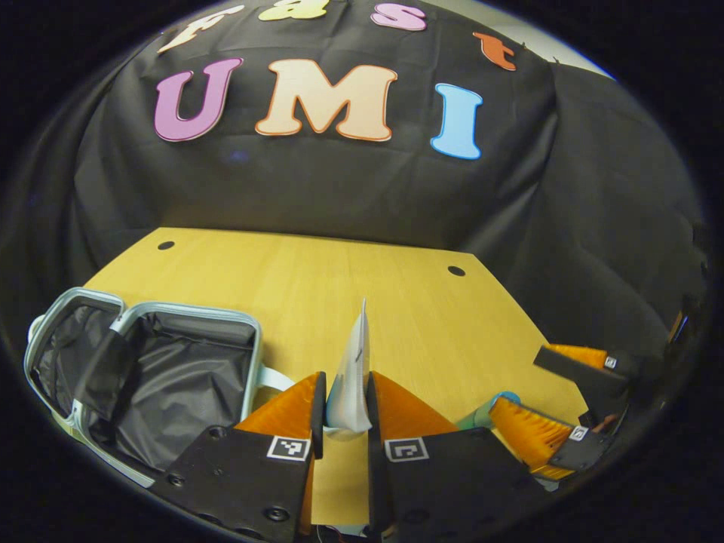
From the viewpoint of this photo, point (270, 283) is 18.4 inches away.
distance from point (309, 145) to point (544, 310) is roughly 38.8 inches
In camera coordinates, point (328, 112) has a depth of 18.6 inches.
From the camera's viewpoint, the farther of point (329, 187) and point (544, 310) is point (544, 310).
